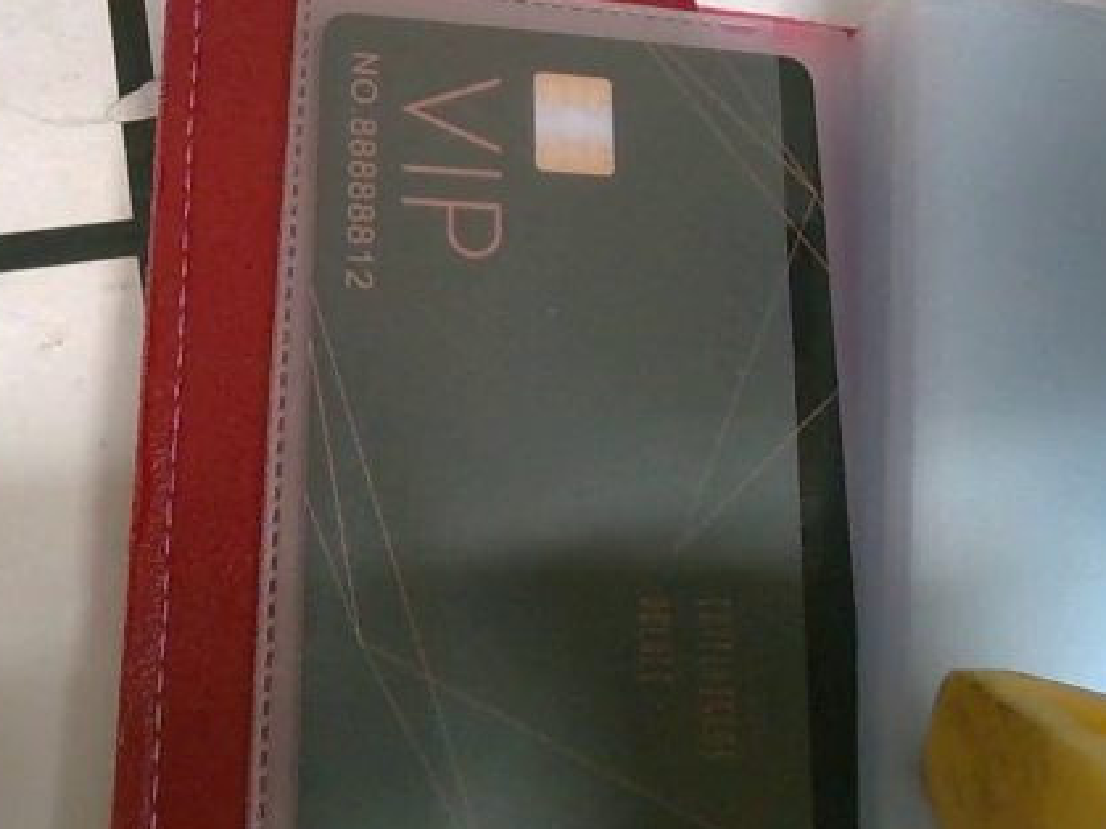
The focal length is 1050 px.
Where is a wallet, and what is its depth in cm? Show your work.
Location: (505, 708)
Endpoints: (138, 456), (840, 456)
Span in pixels = 840 − 138 = 702 px
Real span ≈ 6.8 cm
Distance from the camera = focal length × real span ÷ span in pixels = 1050 × 6.8 ÷ 702 = 10.2 cm
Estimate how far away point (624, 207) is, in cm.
10.7
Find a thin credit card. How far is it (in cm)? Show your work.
Location: (579, 576)
Endpoints: (307, 472), (840, 472)
Span in pixels = 840 − 307 = 533 px
Real span ≈ 5.3 cm
Distance from the camera = focal length × real span ÷ span in pixels = 1050 × 5.3 ÷ 533 = 10.4 cm
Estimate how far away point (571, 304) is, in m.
0.10
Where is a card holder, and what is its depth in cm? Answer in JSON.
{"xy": [209, 716], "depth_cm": 9.0}
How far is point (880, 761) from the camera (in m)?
0.10
